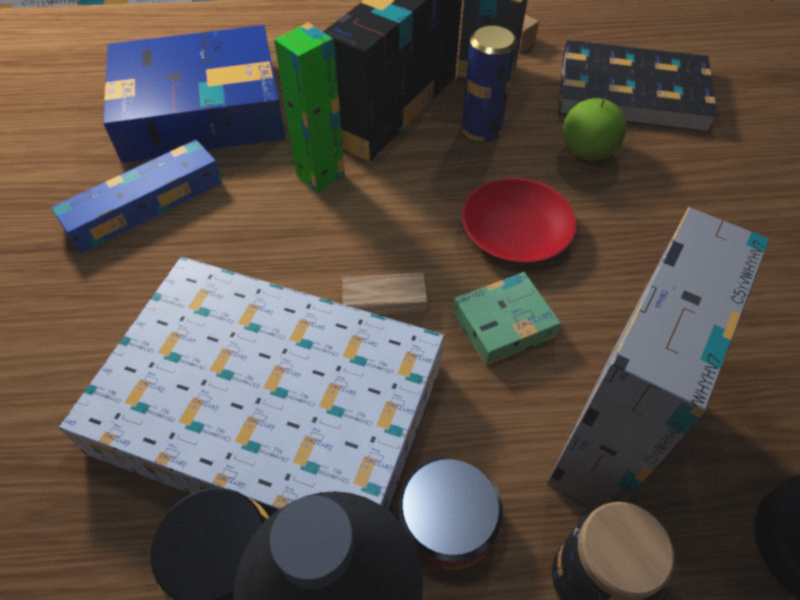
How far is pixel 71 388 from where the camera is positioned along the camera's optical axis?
0.619 m

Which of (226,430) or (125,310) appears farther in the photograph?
(125,310)

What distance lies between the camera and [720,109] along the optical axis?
871 mm

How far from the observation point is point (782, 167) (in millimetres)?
805

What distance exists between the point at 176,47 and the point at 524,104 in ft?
1.529

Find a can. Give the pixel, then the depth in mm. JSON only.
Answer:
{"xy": [450, 512], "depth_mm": 517}

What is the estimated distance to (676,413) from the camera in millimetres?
398

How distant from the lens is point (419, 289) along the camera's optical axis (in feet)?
2.185

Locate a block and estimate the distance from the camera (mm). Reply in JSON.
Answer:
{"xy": [386, 293], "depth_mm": 663}

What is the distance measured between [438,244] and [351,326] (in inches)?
7.17

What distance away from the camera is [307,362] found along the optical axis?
57.2 cm

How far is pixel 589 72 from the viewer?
0.874 meters

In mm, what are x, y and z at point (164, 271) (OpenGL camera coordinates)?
(-257, 31, -703)

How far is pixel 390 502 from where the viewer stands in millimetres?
554

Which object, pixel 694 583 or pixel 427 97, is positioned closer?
pixel 694 583

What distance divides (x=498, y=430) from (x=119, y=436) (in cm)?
32.9

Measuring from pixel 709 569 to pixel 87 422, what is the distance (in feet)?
1.727

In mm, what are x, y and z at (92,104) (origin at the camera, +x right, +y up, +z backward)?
(-414, 263, -868)

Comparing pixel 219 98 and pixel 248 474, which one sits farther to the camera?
pixel 219 98
